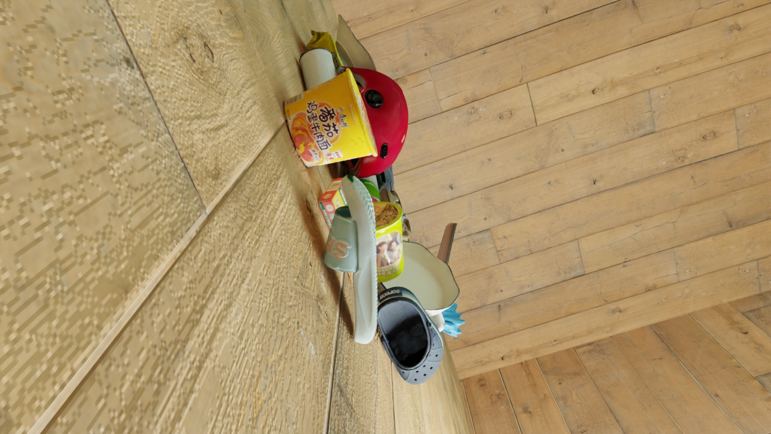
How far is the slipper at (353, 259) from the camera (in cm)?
77.1
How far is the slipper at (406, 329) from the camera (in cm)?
103.4
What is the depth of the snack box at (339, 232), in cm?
90.3
